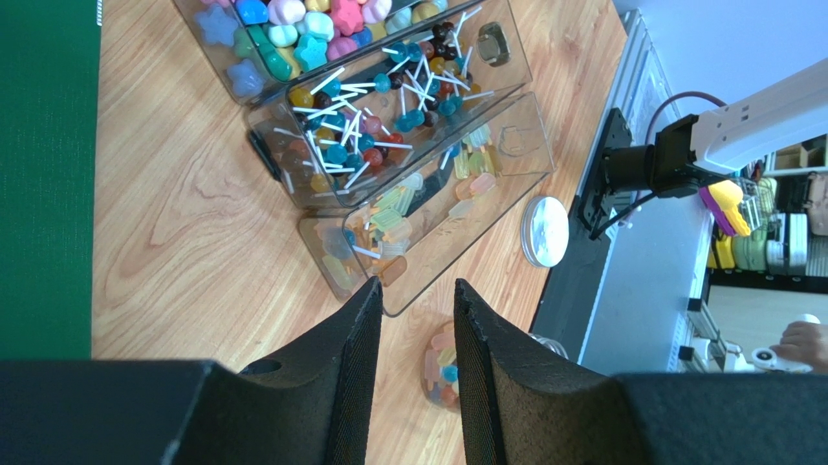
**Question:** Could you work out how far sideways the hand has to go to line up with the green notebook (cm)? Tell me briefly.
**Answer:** 18.0 cm to the left.

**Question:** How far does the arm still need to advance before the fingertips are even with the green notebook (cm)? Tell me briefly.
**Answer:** The green notebook is 11.8 cm ahead.

